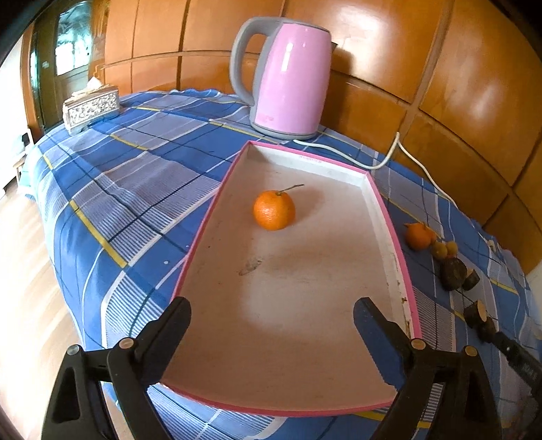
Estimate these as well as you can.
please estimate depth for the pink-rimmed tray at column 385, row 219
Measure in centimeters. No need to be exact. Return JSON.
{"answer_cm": 22}

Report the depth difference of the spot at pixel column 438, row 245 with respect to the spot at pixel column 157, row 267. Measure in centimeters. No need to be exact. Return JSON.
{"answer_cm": 9}

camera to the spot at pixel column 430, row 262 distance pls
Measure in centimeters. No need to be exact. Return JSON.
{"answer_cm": 24}

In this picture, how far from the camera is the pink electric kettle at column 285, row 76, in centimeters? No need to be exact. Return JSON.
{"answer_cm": 31}

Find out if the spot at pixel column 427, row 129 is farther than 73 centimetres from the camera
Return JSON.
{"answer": false}

